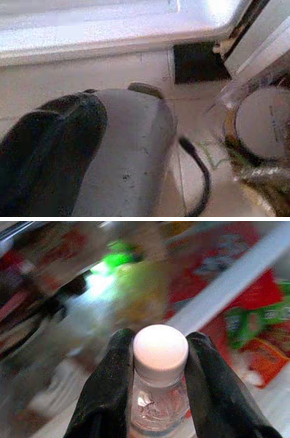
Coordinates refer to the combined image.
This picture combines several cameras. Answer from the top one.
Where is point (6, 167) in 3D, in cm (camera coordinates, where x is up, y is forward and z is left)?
(-1.1, 6.5, 2.5)

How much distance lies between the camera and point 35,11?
39.0 centimetres

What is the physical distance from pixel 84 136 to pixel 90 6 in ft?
1.053

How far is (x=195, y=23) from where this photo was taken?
0.373 metres

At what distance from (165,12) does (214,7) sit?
5.8 centimetres

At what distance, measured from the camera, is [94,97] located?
0.332 feet

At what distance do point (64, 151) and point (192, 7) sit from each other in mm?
330

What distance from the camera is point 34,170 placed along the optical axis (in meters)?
0.067

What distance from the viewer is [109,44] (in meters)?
0.382

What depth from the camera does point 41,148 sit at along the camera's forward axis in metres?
0.069

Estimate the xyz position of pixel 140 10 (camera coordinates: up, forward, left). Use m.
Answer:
(0.114, 0.379, 0.004)

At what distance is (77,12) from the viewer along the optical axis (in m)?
0.386

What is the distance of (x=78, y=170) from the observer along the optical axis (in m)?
0.091
